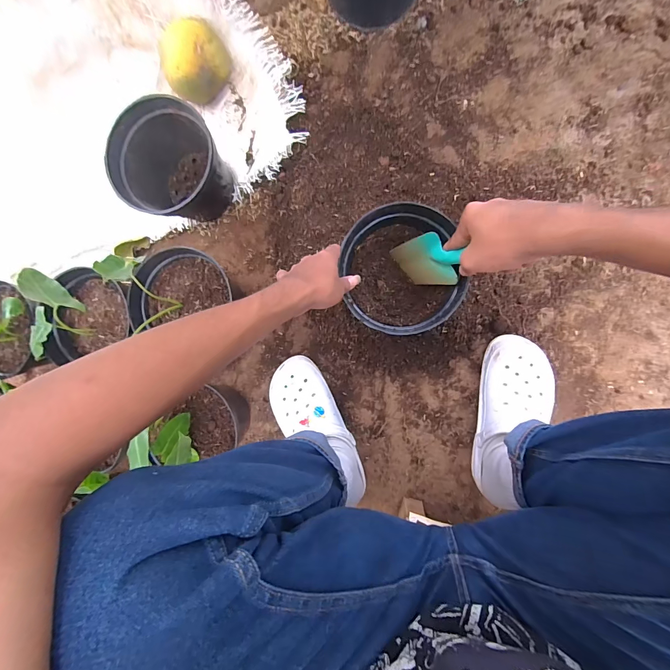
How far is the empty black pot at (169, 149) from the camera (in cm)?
59.0
